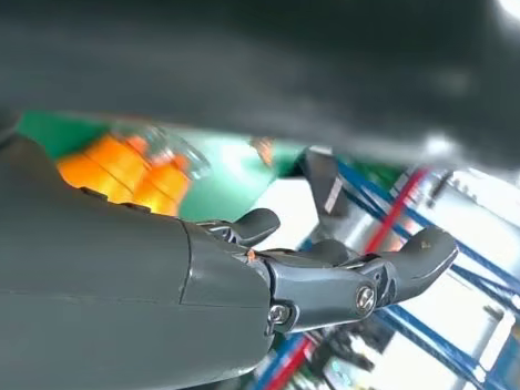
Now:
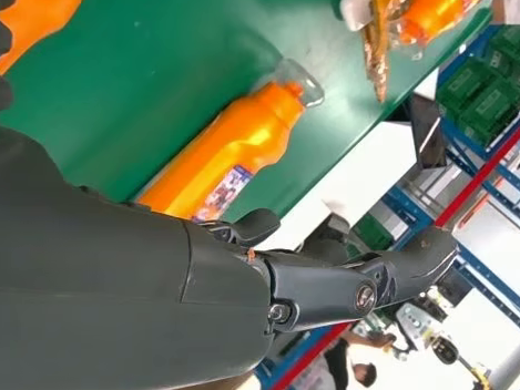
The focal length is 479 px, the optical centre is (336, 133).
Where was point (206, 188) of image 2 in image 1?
hidden
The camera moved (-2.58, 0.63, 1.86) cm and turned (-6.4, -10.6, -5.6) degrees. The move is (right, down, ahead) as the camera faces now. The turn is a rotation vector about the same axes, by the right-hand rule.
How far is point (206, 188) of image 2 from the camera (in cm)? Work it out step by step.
In image 1: hidden, so can't triangulate
Estimated depth ≈ 43.1 cm
